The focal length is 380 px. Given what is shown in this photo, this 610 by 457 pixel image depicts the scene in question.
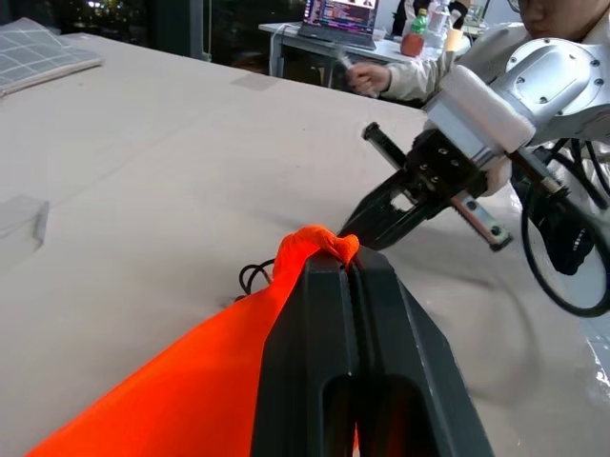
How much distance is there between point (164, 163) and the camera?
0.344m

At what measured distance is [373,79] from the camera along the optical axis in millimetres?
858

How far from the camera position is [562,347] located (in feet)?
0.765

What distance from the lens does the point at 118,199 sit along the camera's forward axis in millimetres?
286

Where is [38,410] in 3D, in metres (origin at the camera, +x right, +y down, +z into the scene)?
(-0.110, 0.075, 0.153)

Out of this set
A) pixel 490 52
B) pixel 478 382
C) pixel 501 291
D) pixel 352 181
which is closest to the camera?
pixel 478 382

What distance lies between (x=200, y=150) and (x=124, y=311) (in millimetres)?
215

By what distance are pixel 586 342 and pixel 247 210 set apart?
25.2 centimetres

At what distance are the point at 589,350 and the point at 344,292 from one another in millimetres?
246

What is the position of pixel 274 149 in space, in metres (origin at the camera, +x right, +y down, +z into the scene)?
(-0.032, -0.089, 0.407)

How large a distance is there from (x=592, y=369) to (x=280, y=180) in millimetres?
267

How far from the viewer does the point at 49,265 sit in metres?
0.221

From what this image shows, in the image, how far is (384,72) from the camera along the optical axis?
0.865 meters

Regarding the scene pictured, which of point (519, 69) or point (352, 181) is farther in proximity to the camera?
point (352, 181)

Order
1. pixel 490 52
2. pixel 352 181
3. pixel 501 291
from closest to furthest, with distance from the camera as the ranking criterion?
pixel 501 291
pixel 352 181
pixel 490 52

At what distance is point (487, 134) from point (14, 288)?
0.260 m

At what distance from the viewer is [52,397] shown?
0.158 m

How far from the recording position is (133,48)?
0.682m

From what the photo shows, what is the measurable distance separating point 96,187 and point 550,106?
314 millimetres

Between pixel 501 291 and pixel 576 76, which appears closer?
pixel 576 76

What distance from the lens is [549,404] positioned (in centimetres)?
19.7

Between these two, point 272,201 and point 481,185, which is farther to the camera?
point 272,201

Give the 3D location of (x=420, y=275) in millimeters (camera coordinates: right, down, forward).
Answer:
(82, 32, 265)
